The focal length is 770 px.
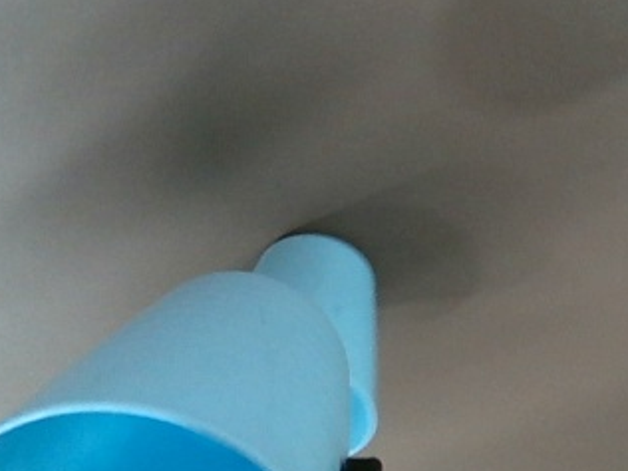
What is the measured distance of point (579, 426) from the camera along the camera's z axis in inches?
16.80

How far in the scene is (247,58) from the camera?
0.31m

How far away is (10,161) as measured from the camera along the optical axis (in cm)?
36.8

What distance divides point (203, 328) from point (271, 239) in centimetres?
21.4

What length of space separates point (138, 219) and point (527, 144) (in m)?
0.19

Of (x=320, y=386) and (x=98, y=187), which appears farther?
(x=98, y=187)

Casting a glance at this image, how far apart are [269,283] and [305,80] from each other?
0.15m

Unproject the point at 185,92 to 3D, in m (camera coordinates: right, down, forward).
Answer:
(-0.053, -0.060, 0.326)

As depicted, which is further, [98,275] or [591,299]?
[98,275]

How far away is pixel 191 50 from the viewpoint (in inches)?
12.31

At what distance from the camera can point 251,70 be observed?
31.3cm

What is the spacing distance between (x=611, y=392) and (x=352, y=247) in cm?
16.7

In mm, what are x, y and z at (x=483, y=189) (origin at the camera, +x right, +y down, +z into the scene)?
(75, -20, 333)

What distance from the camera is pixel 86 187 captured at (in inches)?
14.60

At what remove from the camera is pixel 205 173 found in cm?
35.3

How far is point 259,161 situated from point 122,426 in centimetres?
16.0

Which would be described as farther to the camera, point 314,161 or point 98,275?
point 98,275

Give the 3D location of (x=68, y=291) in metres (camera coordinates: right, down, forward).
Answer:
(-0.127, 0.029, 0.418)

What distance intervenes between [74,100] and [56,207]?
65 millimetres

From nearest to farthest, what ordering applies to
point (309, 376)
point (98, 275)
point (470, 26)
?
point (309, 376)
point (470, 26)
point (98, 275)

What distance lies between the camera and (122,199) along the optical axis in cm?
37.2

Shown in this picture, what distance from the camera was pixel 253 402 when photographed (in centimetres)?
14.0

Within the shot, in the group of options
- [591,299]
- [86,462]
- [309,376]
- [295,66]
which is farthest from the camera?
[591,299]
